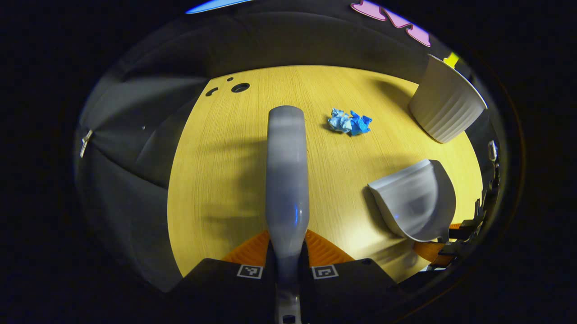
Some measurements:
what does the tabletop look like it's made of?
light wood
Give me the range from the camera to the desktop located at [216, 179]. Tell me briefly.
It's roughly 22.7 cm from the lens.
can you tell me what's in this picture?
a fisheye view of a gripper holding a grey handle over a light wooden table, with crumpled blue paper, a grey dustpan and a pale bin on the right.
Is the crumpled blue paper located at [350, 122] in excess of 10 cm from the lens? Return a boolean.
true
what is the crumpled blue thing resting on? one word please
table
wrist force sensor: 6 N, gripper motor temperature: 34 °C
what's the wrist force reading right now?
6 N
